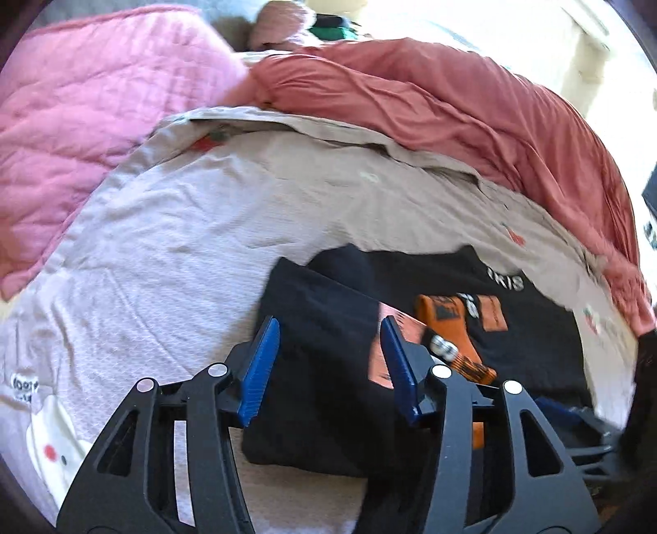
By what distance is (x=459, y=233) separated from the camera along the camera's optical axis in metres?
0.34

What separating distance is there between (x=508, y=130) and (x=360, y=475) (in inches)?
28.64

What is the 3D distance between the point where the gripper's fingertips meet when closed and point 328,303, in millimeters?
31

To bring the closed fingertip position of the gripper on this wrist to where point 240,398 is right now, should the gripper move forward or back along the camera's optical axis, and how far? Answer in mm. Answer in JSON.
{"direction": "back", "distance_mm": 63}

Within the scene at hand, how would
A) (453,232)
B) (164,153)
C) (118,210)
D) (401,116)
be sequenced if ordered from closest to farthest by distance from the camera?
(118,210), (164,153), (453,232), (401,116)

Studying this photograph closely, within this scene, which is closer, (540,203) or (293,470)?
(293,470)

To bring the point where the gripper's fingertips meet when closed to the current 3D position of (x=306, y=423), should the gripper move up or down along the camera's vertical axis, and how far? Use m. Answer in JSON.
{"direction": "down", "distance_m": 0.050}

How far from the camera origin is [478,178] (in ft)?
1.52

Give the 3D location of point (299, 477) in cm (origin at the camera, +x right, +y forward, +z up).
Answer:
(-1.7, 11.4, -13.2)

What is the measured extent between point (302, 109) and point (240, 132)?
7.91 inches

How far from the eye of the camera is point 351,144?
1.385 ft

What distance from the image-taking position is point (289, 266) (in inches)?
6.92

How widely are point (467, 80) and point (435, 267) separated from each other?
0.52 meters

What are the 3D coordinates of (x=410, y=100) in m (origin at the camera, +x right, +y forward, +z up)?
(0.178, 0.444, 0.349)

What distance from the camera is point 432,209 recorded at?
1.203ft

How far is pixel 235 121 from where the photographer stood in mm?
328

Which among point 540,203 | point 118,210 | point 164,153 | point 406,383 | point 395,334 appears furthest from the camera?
point 540,203

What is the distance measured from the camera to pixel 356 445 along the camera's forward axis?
4.27 inches

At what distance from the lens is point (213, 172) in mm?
288

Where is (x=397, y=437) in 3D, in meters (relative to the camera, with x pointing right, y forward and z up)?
(0.039, 0.112, -0.097)

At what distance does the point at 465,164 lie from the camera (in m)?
0.47

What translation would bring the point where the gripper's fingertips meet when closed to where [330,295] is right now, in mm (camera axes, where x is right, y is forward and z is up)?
(2, 37, 13)

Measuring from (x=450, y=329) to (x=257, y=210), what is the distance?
0.23 m

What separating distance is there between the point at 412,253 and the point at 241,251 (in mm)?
193

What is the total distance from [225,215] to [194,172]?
9.5cm

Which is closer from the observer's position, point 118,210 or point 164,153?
point 118,210

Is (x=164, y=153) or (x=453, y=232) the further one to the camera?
(x=453, y=232)
